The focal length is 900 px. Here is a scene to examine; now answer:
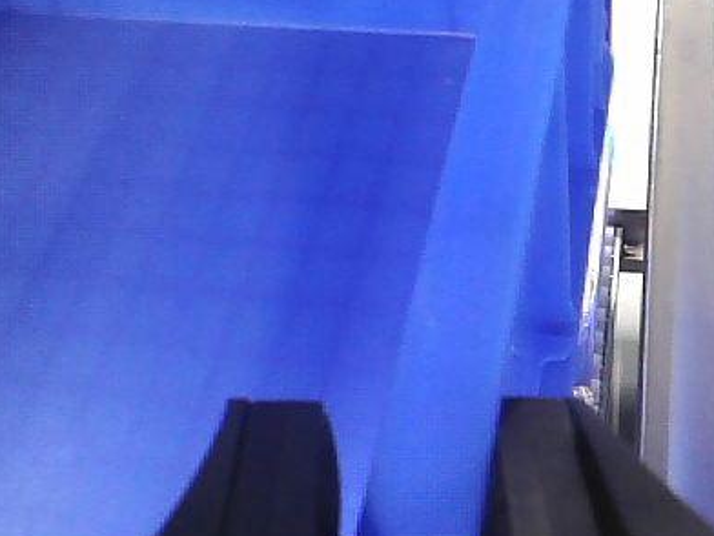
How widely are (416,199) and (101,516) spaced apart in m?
0.149

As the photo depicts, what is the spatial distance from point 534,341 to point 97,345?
15.3 centimetres

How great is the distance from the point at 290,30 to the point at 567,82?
0.200 meters

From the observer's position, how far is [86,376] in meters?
0.316

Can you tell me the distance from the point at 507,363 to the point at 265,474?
0.131ft

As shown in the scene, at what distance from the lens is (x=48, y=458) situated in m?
0.297

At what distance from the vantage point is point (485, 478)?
0.360 feet

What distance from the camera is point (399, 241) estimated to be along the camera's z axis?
1.057ft

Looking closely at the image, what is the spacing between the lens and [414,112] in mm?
340

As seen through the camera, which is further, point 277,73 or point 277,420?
point 277,73

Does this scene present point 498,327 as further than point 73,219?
No

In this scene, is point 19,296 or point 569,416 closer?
point 569,416

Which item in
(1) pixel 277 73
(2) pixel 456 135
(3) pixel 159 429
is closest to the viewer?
(2) pixel 456 135

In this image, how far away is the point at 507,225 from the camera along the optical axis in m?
0.135

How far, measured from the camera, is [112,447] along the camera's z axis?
0.963ft

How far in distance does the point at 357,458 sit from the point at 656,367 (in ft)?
0.503

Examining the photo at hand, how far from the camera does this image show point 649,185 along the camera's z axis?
1.532 feet

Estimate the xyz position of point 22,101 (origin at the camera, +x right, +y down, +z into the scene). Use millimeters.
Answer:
(-145, -73, 393)

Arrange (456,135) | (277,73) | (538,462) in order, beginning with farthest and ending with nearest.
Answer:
1. (277,73)
2. (456,135)
3. (538,462)

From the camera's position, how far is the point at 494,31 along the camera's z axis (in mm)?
162

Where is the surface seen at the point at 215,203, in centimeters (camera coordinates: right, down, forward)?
(-5.5, -2.5, 34.7)

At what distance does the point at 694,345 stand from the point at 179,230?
225 mm

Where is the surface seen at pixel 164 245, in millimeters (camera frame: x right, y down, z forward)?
(-72, -9, 340)
